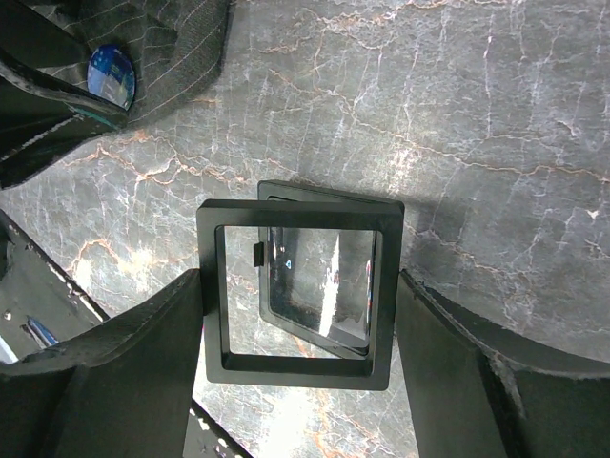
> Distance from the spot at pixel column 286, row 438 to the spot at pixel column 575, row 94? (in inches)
7.9 inches
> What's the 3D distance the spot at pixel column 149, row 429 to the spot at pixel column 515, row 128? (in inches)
5.7 inches
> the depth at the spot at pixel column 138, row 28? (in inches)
9.3 inches
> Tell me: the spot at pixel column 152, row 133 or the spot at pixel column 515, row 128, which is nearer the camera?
The spot at pixel column 515, row 128
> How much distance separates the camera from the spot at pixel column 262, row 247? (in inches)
6.6 inches
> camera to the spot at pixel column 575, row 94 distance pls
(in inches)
5.2 inches
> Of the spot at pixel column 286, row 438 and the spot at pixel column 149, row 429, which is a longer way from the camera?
The spot at pixel column 286, row 438
